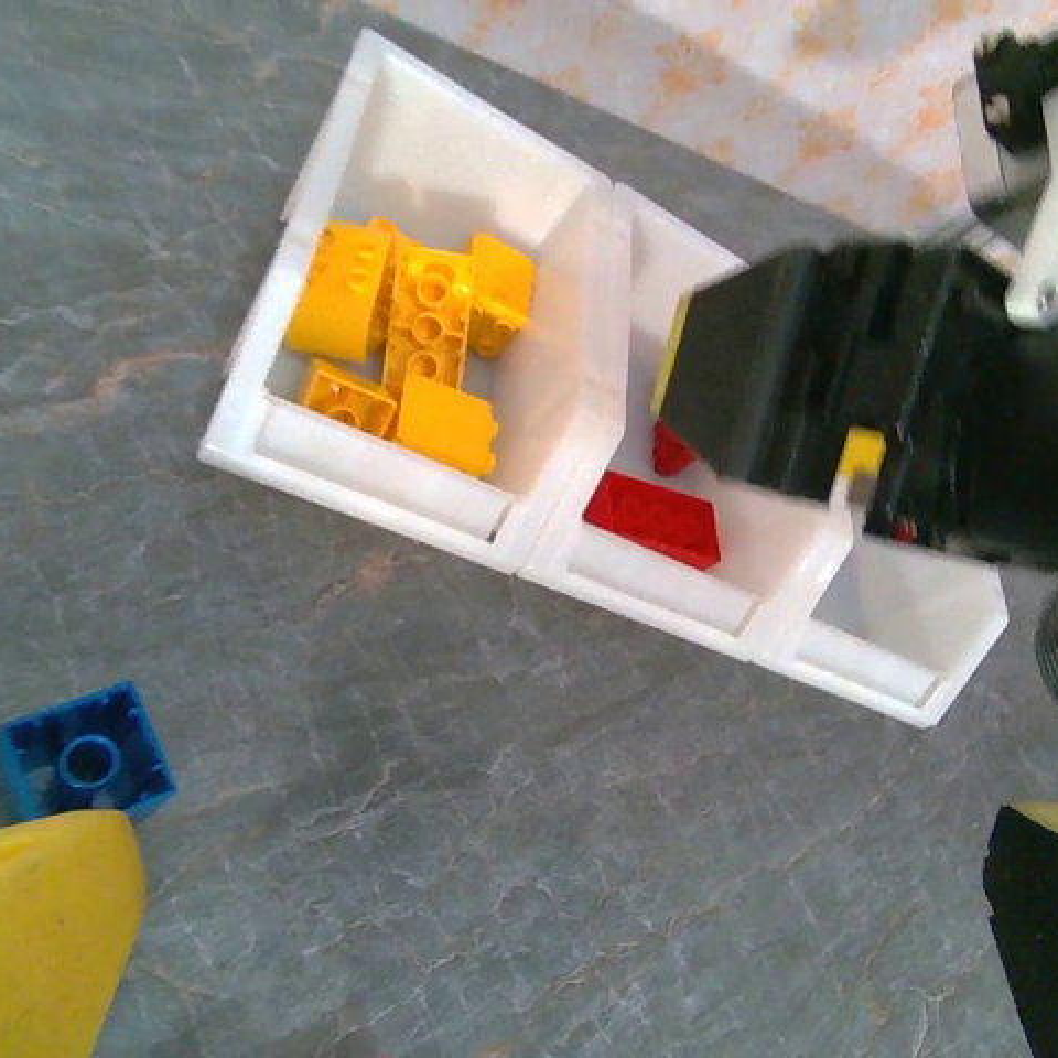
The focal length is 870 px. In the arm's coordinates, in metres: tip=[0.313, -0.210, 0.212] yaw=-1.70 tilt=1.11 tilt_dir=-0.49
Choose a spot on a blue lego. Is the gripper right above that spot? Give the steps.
Blue lego: pixel (89, 750)
Going straight down, the gripper lands at: (147, 972)
Offset right in the picture ≈ -0.032 m
Offset up in the picture ≈ 0.046 m
Picture right, in the arm's axes = (cos(yaw), sin(yaw)) = (cos(-1.70), sin(-1.70)) = (-0.129, -0.992)
Picture up, in the arm's axes = (-sin(yaw), cos(yaw)) = (0.992, -0.129)
Move = offset right · picture right + offset up · picture up = -0.032 · (-0.129, -0.992) + 0.046 · (0.992, -0.129) = (0.050, 0.026) m
Goal = tip + move = (0.313, -0.210) + (0.050, 0.026) = (0.363, -0.184) m
Length of the move = √(0.050² + 0.026²) = 0.056 m
Lined up (within 0.02 m)? 0.056 ≥ 0.02, so no
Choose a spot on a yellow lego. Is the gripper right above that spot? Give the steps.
Yellow lego: pixel (448, 424)
Going straight down, the gripper lands at: (147, 972)
Offset right in the picture ≈ 0.059 m
Offset up in the picture ≈ 0.188 m
Picture right, in the arm's axes = (cos(yaw), sin(yaw)) = (cos(-1.70), sin(-1.70)) = (-0.129, -0.992)
Picture up, in the arm's axes = (-sin(yaw), cos(yaw)) = (0.992, -0.129)
Move = offset right · picture right + offset up · picture up = 0.059 · (-0.129, -0.992) + 0.188 · (0.992, -0.129) = (0.179, -0.083) m
Goal = tip + move = (0.313, -0.210) + (0.179, -0.083) = (0.492, -0.293) m
Length of the move = √(0.179² + (-0.083)²) = 0.197 m
Lined up (within 0.02 m)? 0.197 ≥ 0.02, so no
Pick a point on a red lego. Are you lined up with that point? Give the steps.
Red lego: pixel (662, 519)
Going straight down, the gripper lands at: (147, 972)
Offset right in the picture ≈ 0.170 m
Offset up in the picture ≈ 0.187 m
Picture right, in the arm's axes = (cos(yaw), sin(yaw)) = (cos(-1.70), sin(-1.70)) = (-0.129, -0.992)
Picture up, in the arm's axes = (-sin(yaw), cos(yaw)) = (0.992, -0.129)
Move = offset right · picture right + offset up · picture up = 0.170 · (-0.129, -0.992) + 0.187 · (0.992, -0.129) = (0.164, -0.193) m
Goal = tip + move = (0.313, -0.210) + (0.164, -0.193) = (0.477, -0.403) m
Length of the move = √(0.164² + (-0.193)²) = 0.253 m
Lined up (within 0.02 m)? 0.253 ≥ 0.02, so no
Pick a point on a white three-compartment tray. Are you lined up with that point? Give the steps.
White three-compartment tray: pixel (889, 627)
Going straight down, the gripper lands at: (147, 972)
Offset right in the picture ≈ 0.323 m
Offset up in the picture ≈ 0.171 m
Picture right, in the arm's axes = (cos(yaw), sin(yaw)) = (cos(-1.70), sin(-1.70)) = (-0.129, -0.992)
Picture up, in the arm's axes = (-sin(yaw), cos(yaw)) = (0.992, -0.129)
Move = offset right · picture right + offset up · picture up = 0.323 · (-0.129, -0.992) + 0.171 · (0.992, -0.129) = (0.128, -0.342) m
Goal = tip + move = (0.313, -0.210) + (0.128, -0.342) = (0.441, -0.552) m
Length of the move = √(0.128² + (-0.342)²) = 0.365 m
Lined up (within 0.02 m)? 0.365 ≥ 0.02, so no
